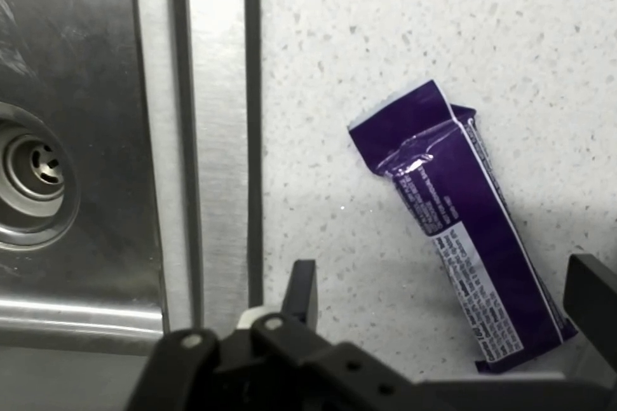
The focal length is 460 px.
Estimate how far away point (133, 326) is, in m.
0.35
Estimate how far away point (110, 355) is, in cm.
35.4
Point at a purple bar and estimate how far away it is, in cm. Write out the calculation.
Position in the image: (473, 235)
Edge pixels: (398, 98), (539, 355)
Apparent span = √((539 − 398)² + (355 − 98)²) = 293 px
Physical span ≈ 13.2 cm
Depth = focal length × physical span ÷ apparent span = 460 × 13.2 ÷ 293 = 20.7 cm
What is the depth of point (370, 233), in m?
0.21
